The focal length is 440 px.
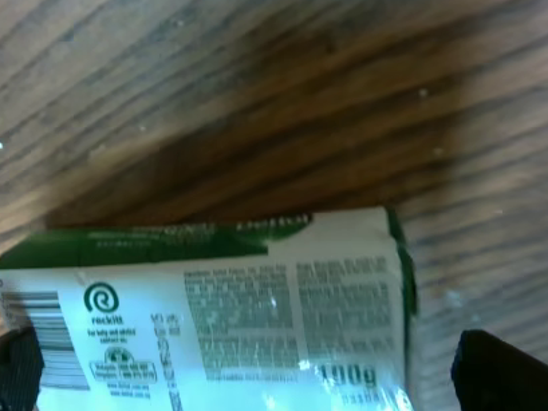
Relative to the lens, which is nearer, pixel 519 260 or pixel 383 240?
pixel 383 240

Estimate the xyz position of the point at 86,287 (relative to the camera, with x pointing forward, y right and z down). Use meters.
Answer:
(0.085, -0.038, 0.016)

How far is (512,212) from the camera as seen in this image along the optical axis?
0.340 feet

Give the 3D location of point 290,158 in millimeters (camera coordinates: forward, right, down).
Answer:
(100, 3, -11)

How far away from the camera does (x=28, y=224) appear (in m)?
0.109

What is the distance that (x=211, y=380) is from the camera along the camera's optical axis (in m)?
0.088

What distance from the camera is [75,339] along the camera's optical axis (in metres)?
0.089

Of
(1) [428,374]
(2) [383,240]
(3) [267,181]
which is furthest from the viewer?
(1) [428,374]

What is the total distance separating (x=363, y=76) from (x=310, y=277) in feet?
0.144

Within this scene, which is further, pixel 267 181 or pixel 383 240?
pixel 267 181

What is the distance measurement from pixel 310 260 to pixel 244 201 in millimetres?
30

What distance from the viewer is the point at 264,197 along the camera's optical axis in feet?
0.341

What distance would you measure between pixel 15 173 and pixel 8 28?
1.36 inches

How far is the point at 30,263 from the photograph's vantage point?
88mm

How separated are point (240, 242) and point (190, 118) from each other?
0.104ft

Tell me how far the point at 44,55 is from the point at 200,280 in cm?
6.1

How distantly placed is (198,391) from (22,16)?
88mm

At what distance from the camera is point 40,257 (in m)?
0.090

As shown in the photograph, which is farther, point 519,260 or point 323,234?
point 519,260

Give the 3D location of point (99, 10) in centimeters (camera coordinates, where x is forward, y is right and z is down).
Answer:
(8.8, -3.7, -4.1)

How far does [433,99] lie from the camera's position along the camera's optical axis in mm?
94

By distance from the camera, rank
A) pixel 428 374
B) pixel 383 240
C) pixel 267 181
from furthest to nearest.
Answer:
pixel 428 374 > pixel 267 181 > pixel 383 240

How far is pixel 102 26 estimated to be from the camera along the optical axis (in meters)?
0.089
